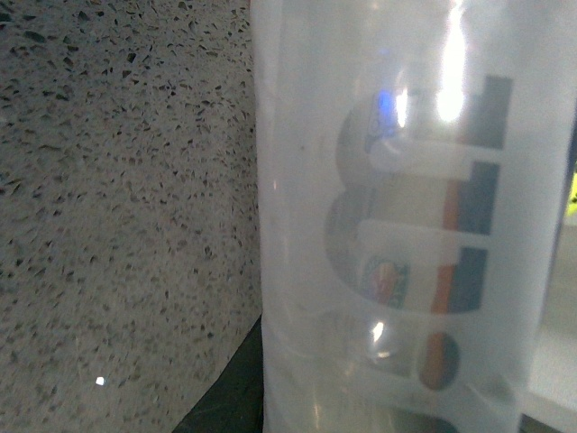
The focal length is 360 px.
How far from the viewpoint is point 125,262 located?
11.9cm

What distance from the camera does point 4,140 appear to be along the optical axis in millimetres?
96

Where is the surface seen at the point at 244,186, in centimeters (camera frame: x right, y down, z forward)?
(-1.8, -1.4, 14.4)

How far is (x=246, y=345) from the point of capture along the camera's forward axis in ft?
0.25

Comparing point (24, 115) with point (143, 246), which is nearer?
point (24, 115)

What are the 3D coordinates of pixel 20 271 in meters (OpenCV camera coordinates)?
(-0.077, 0.015, 0.102)

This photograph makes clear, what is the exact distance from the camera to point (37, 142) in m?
0.10

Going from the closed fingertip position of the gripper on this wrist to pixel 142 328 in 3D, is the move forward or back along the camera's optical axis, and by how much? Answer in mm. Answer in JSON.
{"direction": "forward", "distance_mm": 25}

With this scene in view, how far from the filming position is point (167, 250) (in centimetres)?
12.7

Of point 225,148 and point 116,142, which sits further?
point 225,148

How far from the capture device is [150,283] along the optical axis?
0.410 feet

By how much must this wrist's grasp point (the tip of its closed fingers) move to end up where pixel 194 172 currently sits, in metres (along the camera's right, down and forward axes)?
(-0.042, -0.040, 0.030)

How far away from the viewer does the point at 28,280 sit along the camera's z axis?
10.3 cm

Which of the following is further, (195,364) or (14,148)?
(195,364)

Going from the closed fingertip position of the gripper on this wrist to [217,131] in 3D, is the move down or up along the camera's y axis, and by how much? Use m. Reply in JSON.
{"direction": "up", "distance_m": 0.056}

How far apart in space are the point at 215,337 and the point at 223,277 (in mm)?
24

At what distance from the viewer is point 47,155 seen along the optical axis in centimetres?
10.2

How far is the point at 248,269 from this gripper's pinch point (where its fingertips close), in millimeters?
55

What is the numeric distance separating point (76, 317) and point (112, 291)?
0.01 meters

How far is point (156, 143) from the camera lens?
121 mm

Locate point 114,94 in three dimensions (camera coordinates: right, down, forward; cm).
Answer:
(-5.4, -3.9, 11.1)

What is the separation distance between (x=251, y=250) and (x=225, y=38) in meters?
0.08

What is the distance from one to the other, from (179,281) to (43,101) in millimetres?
70

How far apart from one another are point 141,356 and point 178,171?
0.07m
